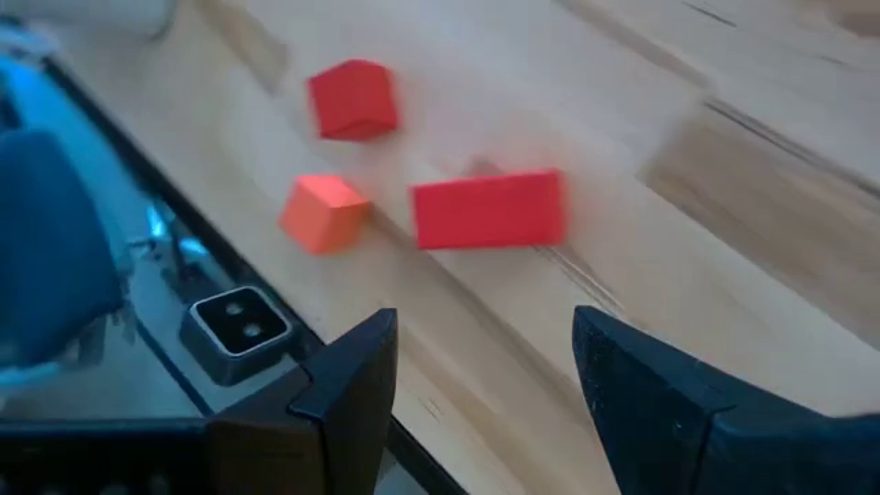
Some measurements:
1. If the image were flipped left-to-right, on which side of the long red block near x=488, y=209 would the small orange cube near x=325, y=213 be, right or left?
right
2. After a horizontal flip of the image, would the small orange cube near x=325, y=213 sit on the right side of the long red block near x=488, y=209?
yes
